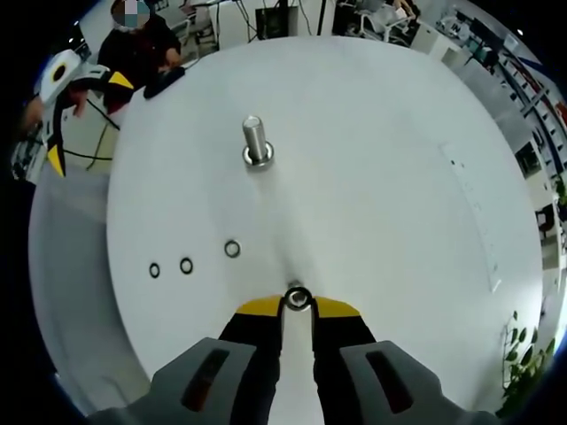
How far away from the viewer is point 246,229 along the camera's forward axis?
0.19m

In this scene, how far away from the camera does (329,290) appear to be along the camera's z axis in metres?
0.18

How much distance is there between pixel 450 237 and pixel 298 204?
22.3 centimetres

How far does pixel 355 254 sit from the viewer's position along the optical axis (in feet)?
0.62

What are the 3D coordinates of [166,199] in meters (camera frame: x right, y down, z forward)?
(-0.159, -0.022, 0.202)

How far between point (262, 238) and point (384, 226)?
0.14 m

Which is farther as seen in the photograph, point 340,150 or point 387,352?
point 340,150

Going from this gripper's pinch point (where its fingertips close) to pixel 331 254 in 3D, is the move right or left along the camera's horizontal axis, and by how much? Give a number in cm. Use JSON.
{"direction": "right", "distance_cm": 3.8}

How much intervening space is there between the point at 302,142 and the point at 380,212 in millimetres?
129

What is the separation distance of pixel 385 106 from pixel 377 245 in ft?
0.79

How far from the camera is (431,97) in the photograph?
283 mm

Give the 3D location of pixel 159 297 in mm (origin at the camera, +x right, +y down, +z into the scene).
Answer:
(-155, 95, 169)

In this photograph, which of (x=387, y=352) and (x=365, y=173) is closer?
(x=387, y=352)

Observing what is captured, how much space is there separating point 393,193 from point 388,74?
321 mm

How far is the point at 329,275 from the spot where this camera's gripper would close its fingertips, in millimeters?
67

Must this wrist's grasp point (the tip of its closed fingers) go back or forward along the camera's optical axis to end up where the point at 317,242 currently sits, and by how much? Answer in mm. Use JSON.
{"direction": "forward", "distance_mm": 66}

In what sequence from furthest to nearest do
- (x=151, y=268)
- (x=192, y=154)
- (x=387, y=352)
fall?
(x=192, y=154), (x=151, y=268), (x=387, y=352)

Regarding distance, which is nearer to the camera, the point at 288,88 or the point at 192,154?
the point at 192,154

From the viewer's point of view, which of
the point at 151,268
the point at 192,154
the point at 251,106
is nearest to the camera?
the point at 151,268

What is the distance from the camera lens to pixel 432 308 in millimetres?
169

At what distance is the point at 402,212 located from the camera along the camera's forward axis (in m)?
0.20

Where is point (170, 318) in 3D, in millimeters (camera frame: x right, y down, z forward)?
(-140, 118, 163)

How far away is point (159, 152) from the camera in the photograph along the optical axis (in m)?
0.22

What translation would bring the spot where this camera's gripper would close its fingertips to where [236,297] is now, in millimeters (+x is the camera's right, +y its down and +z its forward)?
(-60, 20, 49)

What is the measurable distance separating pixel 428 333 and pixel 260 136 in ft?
1.01

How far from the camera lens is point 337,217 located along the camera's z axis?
19.9 centimetres

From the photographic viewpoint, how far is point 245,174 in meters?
0.21
